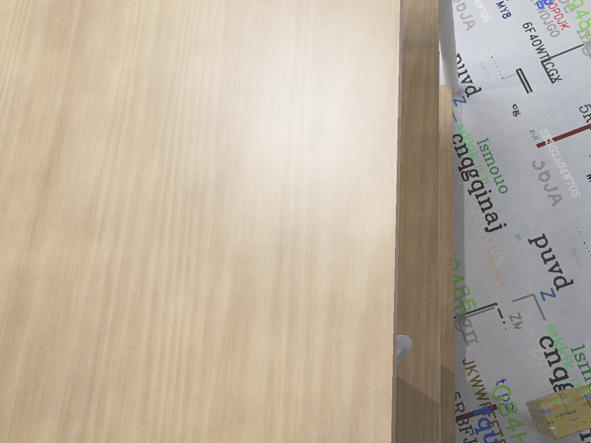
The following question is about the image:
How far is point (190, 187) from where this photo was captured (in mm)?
296

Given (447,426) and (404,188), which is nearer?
(404,188)

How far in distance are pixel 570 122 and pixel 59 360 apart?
738 millimetres

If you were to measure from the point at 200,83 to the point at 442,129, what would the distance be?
589 mm

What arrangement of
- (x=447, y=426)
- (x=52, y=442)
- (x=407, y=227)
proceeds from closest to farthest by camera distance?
(x=52, y=442) < (x=407, y=227) < (x=447, y=426)

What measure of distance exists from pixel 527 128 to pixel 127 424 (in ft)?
2.337

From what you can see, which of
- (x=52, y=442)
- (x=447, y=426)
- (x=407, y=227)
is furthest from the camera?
(x=447, y=426)

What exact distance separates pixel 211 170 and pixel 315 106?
0.200 feet

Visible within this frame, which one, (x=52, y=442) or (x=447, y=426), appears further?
(x=447, y=426)

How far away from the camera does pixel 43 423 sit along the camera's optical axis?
11.09 inches

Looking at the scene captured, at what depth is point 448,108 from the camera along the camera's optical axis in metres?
0.844

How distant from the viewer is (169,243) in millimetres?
290

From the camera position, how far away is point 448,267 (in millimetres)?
776

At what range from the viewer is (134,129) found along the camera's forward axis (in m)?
0.318

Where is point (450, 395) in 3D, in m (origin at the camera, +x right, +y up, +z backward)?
(0.196, -0.219, -0.729)

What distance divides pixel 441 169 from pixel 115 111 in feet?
1.908

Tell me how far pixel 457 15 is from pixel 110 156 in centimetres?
73.5

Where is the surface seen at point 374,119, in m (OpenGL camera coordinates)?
(0.037, 0.048, -0.276)

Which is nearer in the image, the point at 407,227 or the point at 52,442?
the point at 52,442

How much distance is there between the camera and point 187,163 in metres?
0.301

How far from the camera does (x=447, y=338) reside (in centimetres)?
75.0

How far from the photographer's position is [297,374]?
0.252 meters

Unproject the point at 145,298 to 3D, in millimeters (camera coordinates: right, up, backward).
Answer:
(-73, -37, -285)
